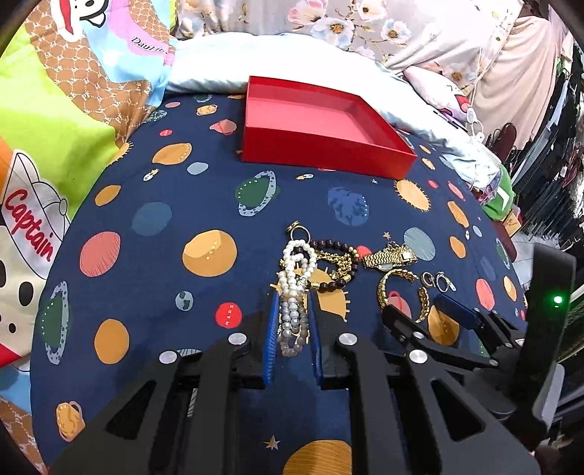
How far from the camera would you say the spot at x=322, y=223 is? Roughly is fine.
around 228mm
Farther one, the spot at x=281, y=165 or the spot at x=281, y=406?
the spot at x=281, y=165
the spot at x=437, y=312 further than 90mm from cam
yes
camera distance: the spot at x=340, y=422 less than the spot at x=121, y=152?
yes
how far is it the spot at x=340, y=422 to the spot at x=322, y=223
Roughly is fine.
around 180mm
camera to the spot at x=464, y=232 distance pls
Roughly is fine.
around 291mm
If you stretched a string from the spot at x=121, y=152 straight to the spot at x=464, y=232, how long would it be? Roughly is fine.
around 524mm
